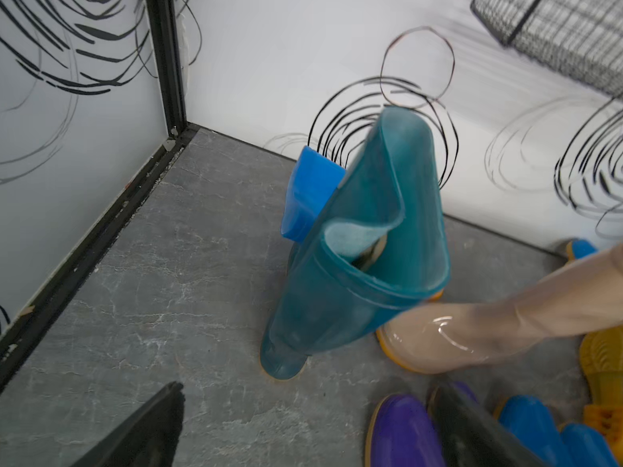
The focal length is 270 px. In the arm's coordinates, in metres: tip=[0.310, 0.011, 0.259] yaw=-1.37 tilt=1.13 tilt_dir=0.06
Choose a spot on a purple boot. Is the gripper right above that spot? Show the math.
Purple boot: pixel (402, 451)
Where the gripper would land: (247, 435)
Gap right in the image: about 0.160 m
Gap up in the image: about -0.014 m
Image right, in the arm's axes = (cos(yaw), sin(yaw)) = (cos(-1.37), sin(-1.37)) = (0.199, -0.980)
Image up, in the arm's axes = (-sin(yaw), cos(yaw)) = (0.980, 0.199)
Move = gap right * image right + gap up * image up = 0.160 * (0.199, -0.980) + (-0.014) * (0.980, 0.199) = (0.018, -0.160) m
New position = tip + move = (0.310, 0.011) + (0.018, -0.160) = (0.328, -0.149) m
Length of the move = sqrt(0.018^2 + (-0.160)^2) = 0.161 m
Lined up (within 0.02 m)? 0.161 >= 0.02, so no
